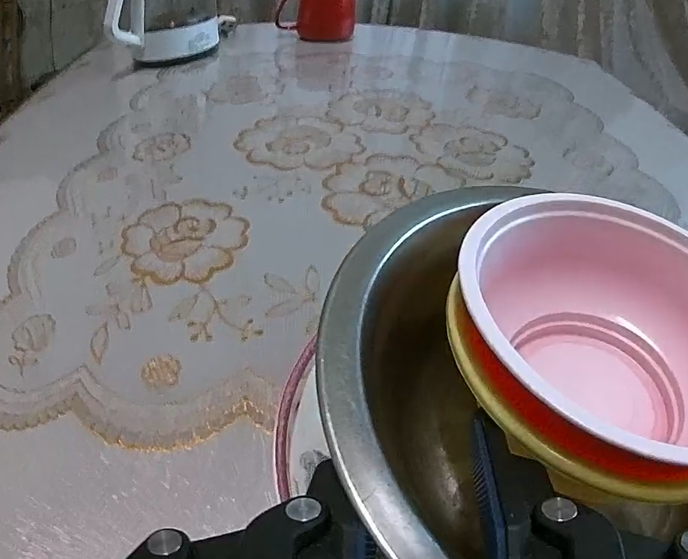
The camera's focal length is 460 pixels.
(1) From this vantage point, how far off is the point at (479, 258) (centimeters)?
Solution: 12.4 centimeters
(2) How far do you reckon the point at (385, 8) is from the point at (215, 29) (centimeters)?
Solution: 129.9 centimeters
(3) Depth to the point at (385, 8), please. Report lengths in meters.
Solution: 1.601 meters
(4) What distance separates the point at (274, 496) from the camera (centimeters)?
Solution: 17.4 centimeters
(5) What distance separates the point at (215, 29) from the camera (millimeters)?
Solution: 570 millimeters
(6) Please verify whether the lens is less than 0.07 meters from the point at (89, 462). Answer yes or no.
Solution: no
